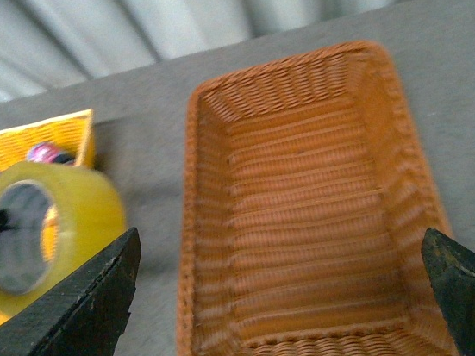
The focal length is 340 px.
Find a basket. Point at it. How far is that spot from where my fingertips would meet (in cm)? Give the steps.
Where the fingertips would meet: at (273, 237), depth: about 10.0 cm
Basket: at (311, 201), depth: about 38.5 cm
Ahead = object depth - fingertip depth = 38.5 - 10.0 = 28.5 cm
Right of the fingertips: about 6.5 cm
Down from the fingertips: about 2.4 cm
Total distance = sqrt(ahead^2 + right^2 + down^2) = sqrt(28.5^2 + 6.5^2 + 2.4^2) = 29.3 cm
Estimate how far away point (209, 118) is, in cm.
44.7
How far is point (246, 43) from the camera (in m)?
0.561
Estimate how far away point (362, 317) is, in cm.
31.8
